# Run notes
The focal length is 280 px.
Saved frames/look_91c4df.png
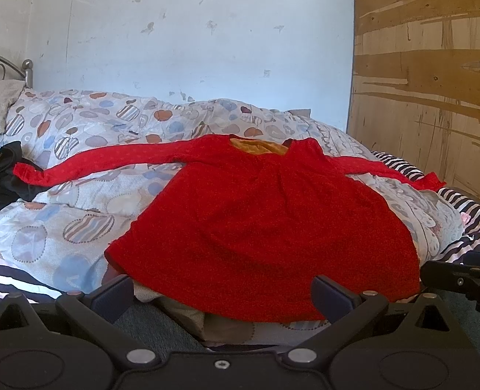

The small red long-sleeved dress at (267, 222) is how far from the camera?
36.9 cm
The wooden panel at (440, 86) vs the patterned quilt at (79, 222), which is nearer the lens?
The patterned quilt
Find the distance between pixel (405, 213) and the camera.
39.4 cm
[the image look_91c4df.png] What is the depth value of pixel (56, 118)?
68.2 cm
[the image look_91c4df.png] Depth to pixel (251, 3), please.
148.9 cm
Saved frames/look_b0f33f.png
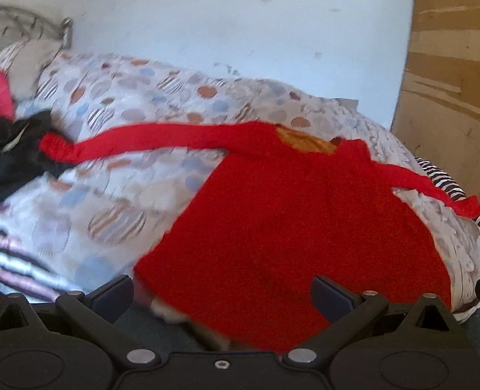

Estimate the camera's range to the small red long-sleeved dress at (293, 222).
36.0 cm
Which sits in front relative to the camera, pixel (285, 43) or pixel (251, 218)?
Pixel (251, 218)
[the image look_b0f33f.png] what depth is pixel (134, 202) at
39.5 cm
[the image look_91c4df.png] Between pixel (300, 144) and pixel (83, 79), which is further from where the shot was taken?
Pixel (83, 79)
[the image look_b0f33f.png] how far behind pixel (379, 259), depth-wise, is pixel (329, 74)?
124.2 cm
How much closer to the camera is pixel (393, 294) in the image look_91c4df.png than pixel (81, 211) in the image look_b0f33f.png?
6.0 cm
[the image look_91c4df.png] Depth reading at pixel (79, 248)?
30.6 cm
